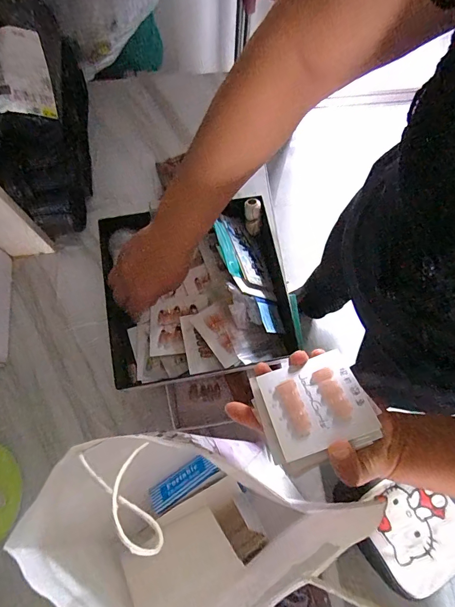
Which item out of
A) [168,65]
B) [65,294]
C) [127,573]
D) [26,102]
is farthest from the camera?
[168,65]

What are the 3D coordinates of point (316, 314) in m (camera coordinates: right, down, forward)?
(0.306, 0.039, 1.259)

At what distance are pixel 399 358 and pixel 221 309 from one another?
219 millimetres

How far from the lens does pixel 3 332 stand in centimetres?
55.7

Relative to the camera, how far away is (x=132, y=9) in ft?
1.99

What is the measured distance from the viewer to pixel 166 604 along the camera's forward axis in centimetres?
33.0

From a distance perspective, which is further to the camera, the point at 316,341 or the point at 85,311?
the point at 316,341

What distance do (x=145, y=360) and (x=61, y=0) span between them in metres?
0.54

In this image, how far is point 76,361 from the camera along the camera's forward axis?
0.55 m

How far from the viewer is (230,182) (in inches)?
14.47

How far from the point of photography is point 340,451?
0.937 ft

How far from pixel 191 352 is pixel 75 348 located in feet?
0.68

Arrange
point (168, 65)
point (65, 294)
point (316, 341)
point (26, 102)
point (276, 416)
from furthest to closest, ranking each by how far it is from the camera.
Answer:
point (316, 341), point (168, 65), point (65, 294), point (26, 102), point (276, 416)

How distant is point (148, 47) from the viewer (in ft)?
2.97

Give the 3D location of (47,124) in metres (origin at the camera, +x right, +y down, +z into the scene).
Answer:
(-0.248, -0.247, 0.505)

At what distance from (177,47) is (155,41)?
106 millimetres

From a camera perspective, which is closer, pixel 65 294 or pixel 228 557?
pixel 228 557

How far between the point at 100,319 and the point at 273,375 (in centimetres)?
33.6

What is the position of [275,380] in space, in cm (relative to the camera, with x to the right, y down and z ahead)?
(4.4, 7.0, 33.3)

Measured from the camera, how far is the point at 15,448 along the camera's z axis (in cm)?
50.3

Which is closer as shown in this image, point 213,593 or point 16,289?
point 213,593

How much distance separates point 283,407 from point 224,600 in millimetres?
190

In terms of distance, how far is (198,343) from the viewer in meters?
0.47
